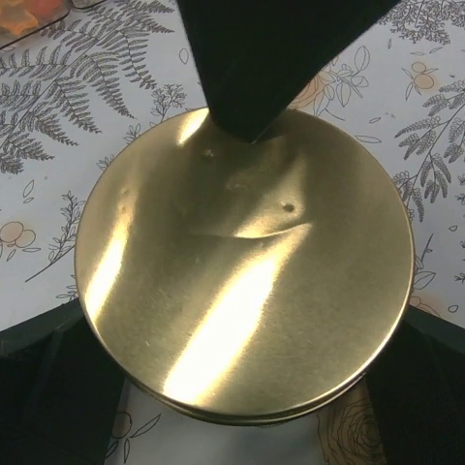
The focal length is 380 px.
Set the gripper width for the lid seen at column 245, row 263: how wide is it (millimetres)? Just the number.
78
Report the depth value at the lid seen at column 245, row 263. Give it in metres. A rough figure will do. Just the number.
0.09
